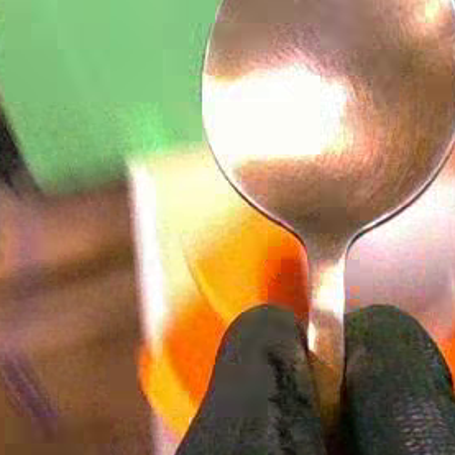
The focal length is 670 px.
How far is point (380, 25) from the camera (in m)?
0.109
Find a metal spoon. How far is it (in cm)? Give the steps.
Position in the image: (334, 71)
Edge pixels: (203, 97), (420, 189)
Size in the image = √((420 − 203)² + (189 − 97)²) = 236 px
Real size ≈ 4.0 cm
Depth = focal length × real size ÷ size in the image = 670 × 4.0 ÷ 236 = 11.4 cm
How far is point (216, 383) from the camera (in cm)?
7.5
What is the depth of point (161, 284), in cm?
37.8
